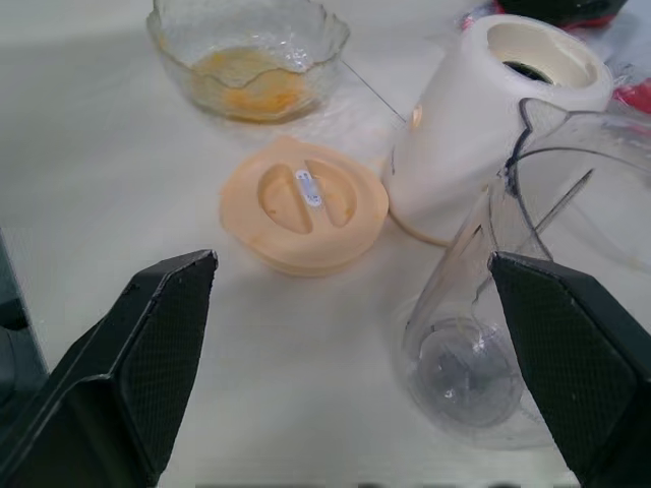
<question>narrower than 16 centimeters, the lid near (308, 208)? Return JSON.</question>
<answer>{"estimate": true}</answer>
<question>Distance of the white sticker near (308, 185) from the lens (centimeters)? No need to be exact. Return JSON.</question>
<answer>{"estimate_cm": 32}</answer>
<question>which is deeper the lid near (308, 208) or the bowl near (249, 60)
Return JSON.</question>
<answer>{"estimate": "bowl"}</answer>
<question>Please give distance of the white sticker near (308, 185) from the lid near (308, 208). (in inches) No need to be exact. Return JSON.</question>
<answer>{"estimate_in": 1}</answer>
